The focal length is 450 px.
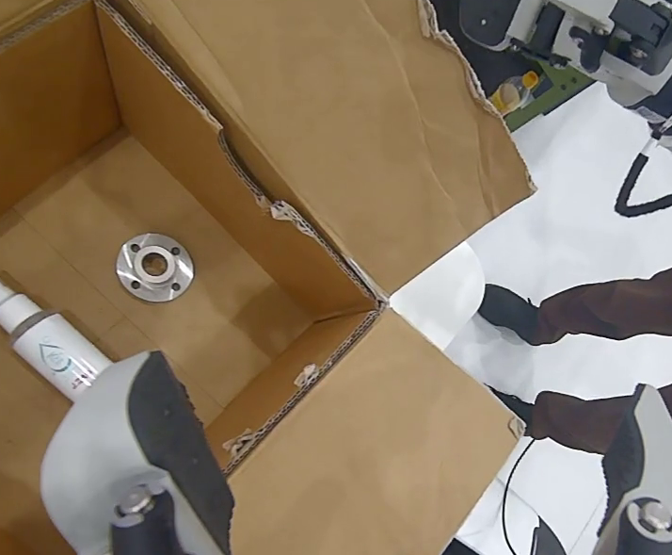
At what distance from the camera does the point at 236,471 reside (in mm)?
249

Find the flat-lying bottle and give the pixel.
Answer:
(41, 340)

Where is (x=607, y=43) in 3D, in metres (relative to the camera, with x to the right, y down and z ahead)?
(0.152, -0.133, 0.256)

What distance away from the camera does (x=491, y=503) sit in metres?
0.78

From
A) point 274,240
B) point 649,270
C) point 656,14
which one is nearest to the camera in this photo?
point 656,14

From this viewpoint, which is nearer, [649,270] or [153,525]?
[153,525]

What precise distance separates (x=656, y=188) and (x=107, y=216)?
6.010 feet

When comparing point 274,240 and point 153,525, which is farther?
point 274,240

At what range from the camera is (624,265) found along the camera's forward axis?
145.6 cm

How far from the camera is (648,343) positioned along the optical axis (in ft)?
4.81

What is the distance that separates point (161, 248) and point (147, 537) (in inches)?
13.52

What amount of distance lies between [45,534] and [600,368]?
1503 millimetres

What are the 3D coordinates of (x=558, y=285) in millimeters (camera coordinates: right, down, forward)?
(700, 16, 1359)

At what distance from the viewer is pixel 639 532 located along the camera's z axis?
0.06m

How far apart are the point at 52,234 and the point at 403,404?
1.068ft

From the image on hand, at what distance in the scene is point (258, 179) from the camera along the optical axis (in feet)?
1.02

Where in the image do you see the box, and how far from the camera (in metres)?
[290,52], 0.275 metres

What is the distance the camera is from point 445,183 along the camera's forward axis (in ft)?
0.90

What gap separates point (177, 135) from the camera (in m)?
0.34
